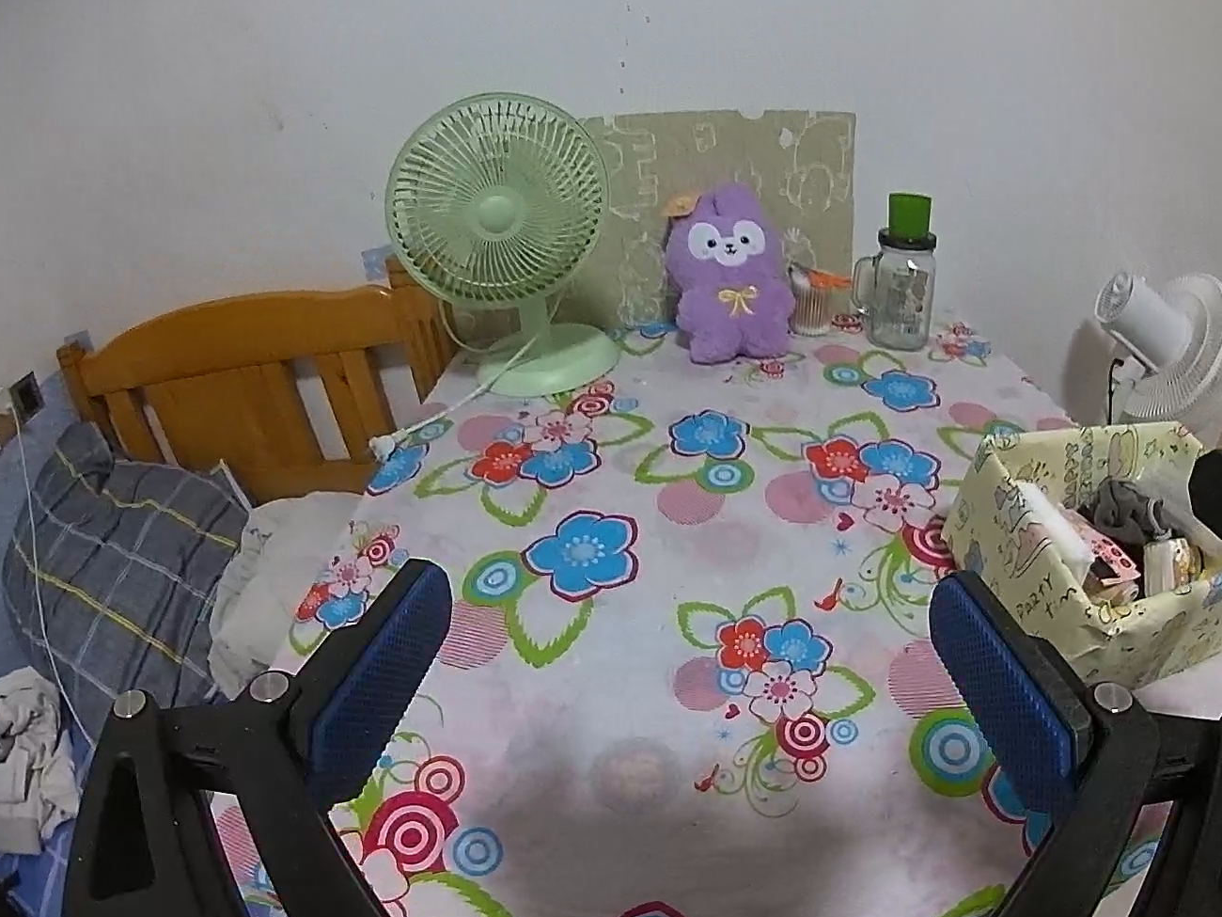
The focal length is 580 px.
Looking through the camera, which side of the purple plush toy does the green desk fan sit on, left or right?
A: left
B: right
A
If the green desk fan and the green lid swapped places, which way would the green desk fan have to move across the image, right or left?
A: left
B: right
B
